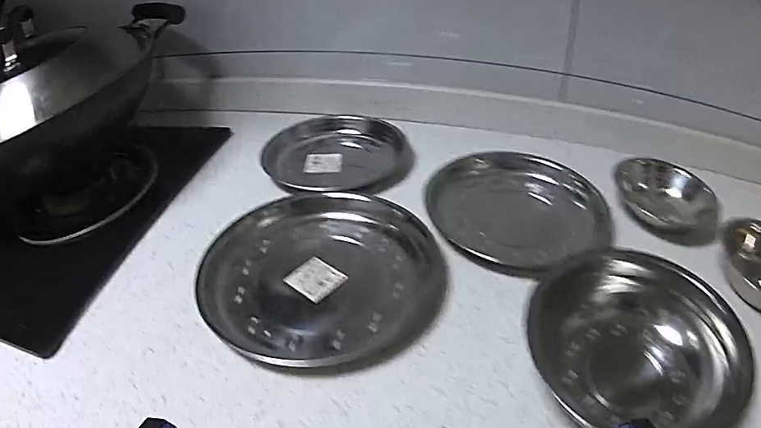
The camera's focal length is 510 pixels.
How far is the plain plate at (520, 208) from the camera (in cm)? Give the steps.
Physical size ≈ 19.8 cm
Edges: (425, 199), (613, 230)
Apparent size = √((613 − 425)² + (230 − 199)²) = 191 px
Distance from the camera = focal length × physical size / apparent size = 510 × 19.8 / 191 = 52.9 cm
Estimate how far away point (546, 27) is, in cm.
55.0
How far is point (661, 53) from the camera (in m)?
0.530
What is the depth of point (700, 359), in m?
0.352
